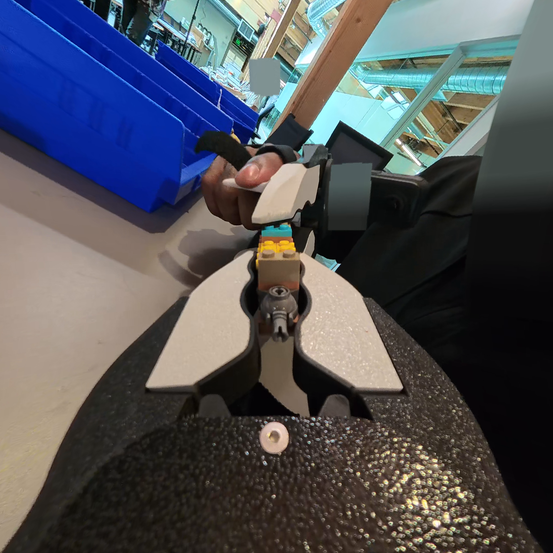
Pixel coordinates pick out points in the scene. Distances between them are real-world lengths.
how far away is the spot at pixel (5, 509) from the spot at pixel (471, 103)
Answer in a sentence.

From the spot at pixel (471, 103) to the spot at pixel (5, 509) it is 488.3 cm.

Depth check: is the spot at pixel (493, 404) in front of the spot at pixel (5, 509) from the camera's point of view?

No.

Under 6 cm from the camera, the spot at pixel (35, 484)?

No.

The spot at pixel (136, 518) — depth? Answer in a sentence.

From the lens, the spot at pixel (136, 518) is about 3.9 cm away.

